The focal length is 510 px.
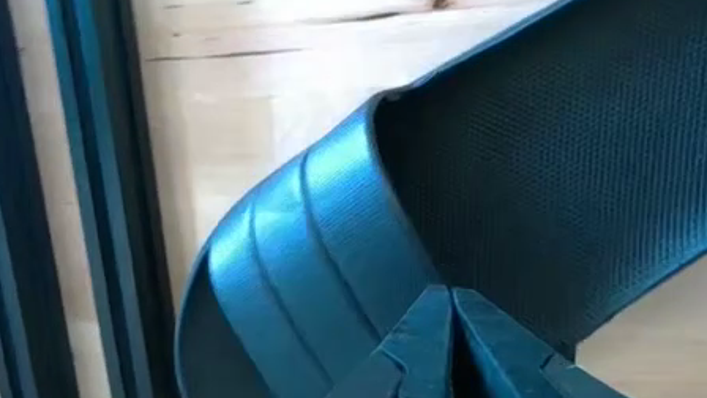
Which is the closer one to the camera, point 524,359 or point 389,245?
point 524,359

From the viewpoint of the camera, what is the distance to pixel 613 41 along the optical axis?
0.141m

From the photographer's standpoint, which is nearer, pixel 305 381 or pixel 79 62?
pixel 305 381

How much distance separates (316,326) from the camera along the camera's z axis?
0.136 meters

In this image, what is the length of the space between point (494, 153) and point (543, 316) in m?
0.052

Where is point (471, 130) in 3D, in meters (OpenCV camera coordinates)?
(0.036, -0.021, 0.153)

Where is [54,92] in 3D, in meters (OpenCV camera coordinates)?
(-0.117, -0.042, 0.217)

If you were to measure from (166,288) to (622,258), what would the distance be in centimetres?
17.3

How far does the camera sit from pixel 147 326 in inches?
8.26

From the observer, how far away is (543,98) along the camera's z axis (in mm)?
148

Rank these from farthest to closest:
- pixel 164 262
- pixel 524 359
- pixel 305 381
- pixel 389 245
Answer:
pixel 164 262 → pixel 305 381 → pixel 389 245 → pixel 524 359

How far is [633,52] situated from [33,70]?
220 millimetres

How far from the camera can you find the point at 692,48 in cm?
13.5

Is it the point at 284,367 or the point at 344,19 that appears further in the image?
the point at 344,19

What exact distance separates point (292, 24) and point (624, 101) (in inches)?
4.47

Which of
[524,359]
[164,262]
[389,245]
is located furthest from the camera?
[164,262]

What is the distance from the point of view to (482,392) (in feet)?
0.243

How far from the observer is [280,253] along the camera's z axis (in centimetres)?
13.9

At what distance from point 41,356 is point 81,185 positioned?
8.2cm

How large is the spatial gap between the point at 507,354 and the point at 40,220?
21.9cm

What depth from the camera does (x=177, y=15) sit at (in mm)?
199

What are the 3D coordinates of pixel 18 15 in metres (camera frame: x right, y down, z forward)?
(-0.129, -0.071, 0.216)

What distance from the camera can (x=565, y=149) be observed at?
0.146 metres
